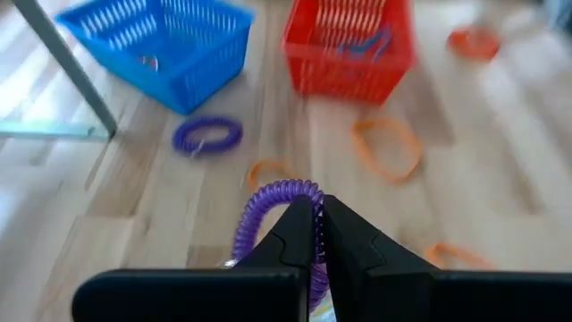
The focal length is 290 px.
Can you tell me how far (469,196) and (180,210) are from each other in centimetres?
22.5

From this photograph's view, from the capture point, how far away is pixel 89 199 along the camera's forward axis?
222mm

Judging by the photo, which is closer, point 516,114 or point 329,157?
point 329,157

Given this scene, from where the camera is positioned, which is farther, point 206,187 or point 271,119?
point 271,119

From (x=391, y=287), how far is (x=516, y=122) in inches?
12.18

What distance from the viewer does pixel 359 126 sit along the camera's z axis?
0.267 meters

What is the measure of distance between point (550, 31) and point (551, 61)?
0.237 ft

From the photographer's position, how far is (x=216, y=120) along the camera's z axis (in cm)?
26.6

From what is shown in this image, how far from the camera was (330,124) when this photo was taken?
0.883ft

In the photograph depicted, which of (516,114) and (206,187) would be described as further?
(516,114)

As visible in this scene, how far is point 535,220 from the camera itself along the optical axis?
216mm

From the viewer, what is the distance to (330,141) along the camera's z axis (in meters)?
0.258

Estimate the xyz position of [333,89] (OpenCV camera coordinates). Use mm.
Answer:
(44, -71, 277)

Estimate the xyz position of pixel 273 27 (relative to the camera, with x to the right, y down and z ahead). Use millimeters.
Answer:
(-18, -172, 364)

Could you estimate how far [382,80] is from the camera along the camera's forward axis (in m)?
0.254

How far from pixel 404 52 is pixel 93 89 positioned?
0.261 meters

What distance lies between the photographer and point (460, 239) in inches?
8.14

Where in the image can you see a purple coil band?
(272, 215)
